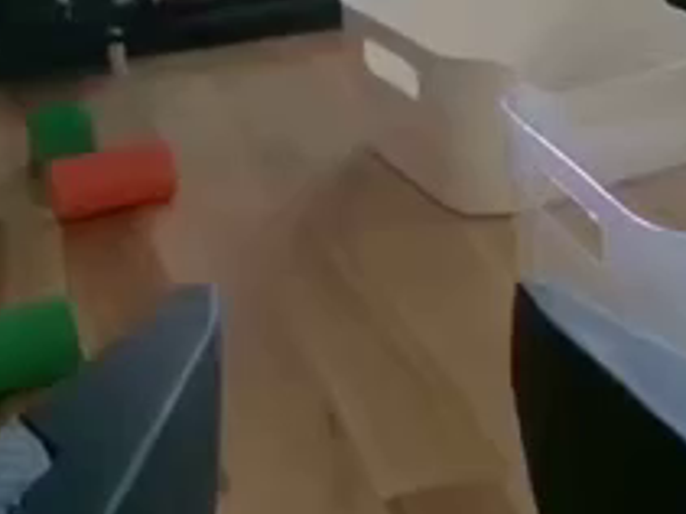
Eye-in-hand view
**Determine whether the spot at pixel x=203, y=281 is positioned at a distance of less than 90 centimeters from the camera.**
yep

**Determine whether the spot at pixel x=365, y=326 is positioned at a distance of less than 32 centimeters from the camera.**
nope

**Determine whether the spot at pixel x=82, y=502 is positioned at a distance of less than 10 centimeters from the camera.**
yep

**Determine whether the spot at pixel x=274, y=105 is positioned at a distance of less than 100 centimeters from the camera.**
yep

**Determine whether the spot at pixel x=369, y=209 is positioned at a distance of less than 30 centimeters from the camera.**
nope

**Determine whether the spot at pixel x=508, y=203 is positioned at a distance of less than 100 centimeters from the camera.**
yep

